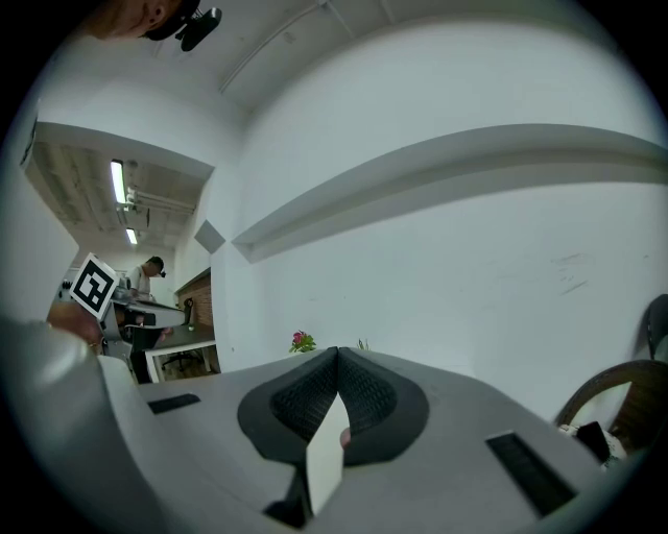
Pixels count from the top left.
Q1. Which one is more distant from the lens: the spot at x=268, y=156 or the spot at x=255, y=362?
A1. The spot at x=255, y=362, it's more distant.

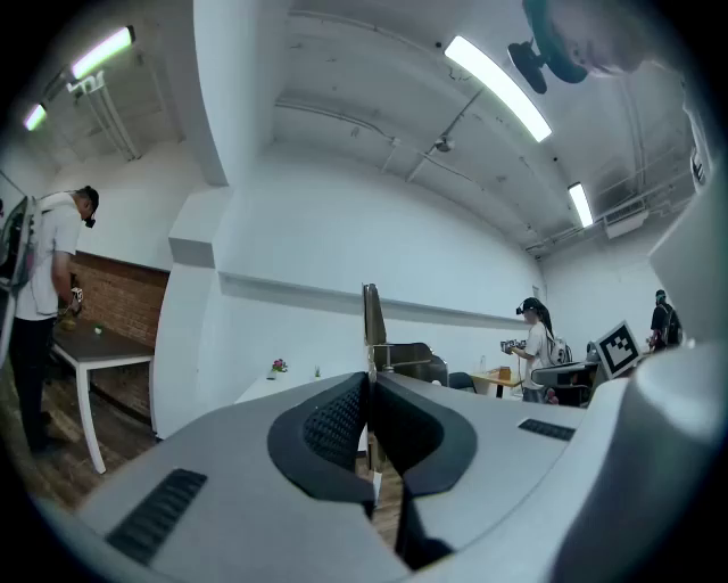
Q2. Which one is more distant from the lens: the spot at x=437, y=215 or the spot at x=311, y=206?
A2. The spot at x=437, y=215, it's more distant.

